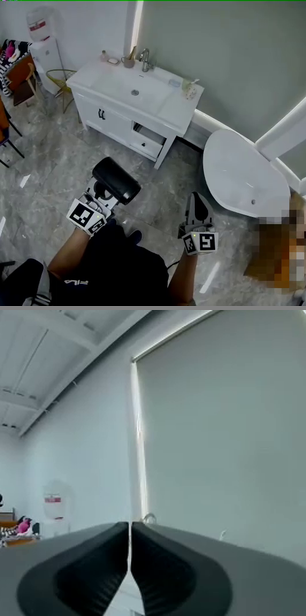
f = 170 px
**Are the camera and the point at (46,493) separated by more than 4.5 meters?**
no

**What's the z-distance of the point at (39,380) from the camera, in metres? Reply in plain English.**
Close to 2.17 meters.

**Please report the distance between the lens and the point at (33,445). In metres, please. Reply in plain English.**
The depth is 3.12 meters.

